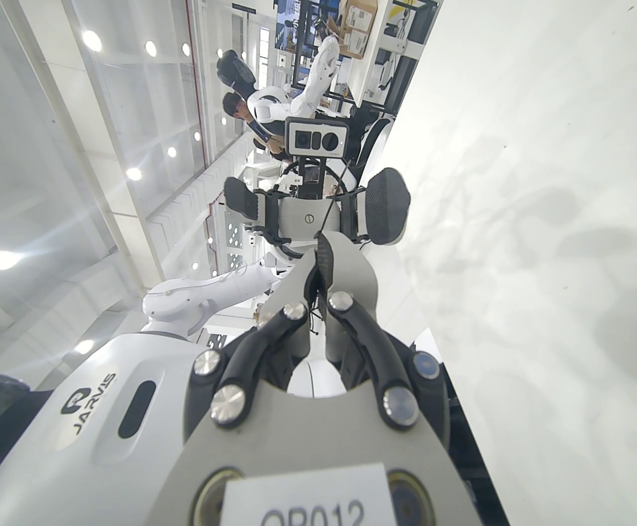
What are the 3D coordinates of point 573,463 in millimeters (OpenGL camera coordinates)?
(150, -128, -132)

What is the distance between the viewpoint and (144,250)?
153.75 inches

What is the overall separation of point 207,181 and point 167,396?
5502 millimetres

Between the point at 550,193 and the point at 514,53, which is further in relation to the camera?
the point at 514,53

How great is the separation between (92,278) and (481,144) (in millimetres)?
4957

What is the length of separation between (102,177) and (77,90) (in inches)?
41.65

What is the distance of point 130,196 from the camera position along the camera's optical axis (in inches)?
130.03

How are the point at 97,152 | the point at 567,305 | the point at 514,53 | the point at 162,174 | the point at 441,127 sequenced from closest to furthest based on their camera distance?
the point at 567,305, the point at 514,53, the point at 441,127, the point at 97,152, the point at 162,174

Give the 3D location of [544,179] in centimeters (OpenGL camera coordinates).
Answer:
(17.6, 5.8, -17.9)

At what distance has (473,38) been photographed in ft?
0.947

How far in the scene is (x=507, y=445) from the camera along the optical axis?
0.170 metres

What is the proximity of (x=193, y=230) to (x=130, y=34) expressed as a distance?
3306 mm

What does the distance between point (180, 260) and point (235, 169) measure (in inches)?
99.83

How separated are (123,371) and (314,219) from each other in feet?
1.258

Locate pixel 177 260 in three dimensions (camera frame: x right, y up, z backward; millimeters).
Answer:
(-3235, -180, -4922)

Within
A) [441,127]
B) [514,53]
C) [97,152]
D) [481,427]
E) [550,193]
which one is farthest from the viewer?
[97,152]

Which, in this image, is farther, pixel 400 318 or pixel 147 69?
pixel 147 69

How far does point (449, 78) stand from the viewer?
32.8 cm

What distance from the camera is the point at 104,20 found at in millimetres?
2752

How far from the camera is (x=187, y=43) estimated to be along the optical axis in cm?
401.6

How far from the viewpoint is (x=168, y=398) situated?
327 millimetres

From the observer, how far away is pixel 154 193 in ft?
13.715

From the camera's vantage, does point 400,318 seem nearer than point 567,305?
No
